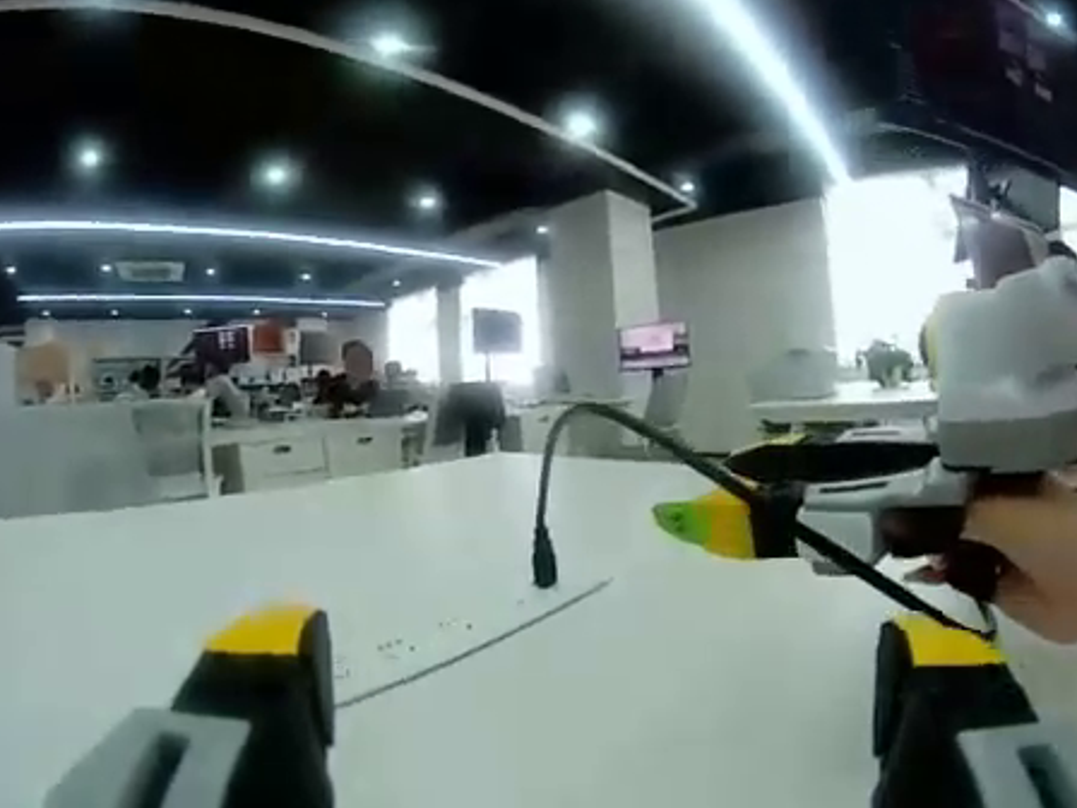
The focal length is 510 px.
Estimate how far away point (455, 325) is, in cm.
628.2
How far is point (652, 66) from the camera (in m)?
2.882
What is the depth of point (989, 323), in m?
0.138
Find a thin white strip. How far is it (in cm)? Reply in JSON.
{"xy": [448, 258], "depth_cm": 579.8}
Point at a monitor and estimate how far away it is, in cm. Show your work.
Position in the image: (645, 347)
Edges: (618, 348), (688, 344)
Size in pixels = sqrt((688 - 618)^2 + (348 - 344)^2) = 70 px
Physical size: about 59.3 cm
Distance = focal length * physical size / size in pixels = 510 * 59.3 / 70 = 432.0 cm
